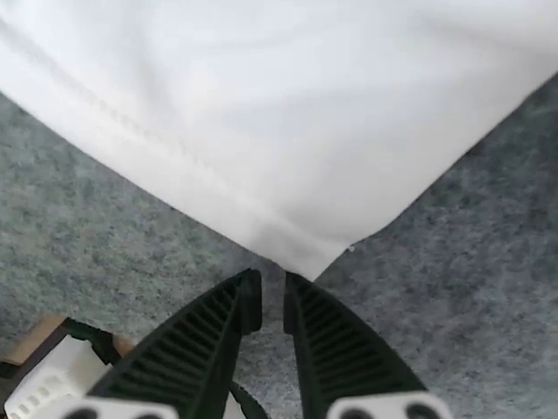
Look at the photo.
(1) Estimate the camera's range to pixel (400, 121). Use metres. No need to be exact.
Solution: roughly 0.09m
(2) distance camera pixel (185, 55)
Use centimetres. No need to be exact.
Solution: roughly 9cm
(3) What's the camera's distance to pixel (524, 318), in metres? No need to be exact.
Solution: roughly 0.12m
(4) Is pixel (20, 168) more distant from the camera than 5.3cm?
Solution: yes
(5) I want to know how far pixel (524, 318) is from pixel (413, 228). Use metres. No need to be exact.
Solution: roughly 0.05m
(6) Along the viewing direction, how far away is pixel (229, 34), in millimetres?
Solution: roughly 86mm
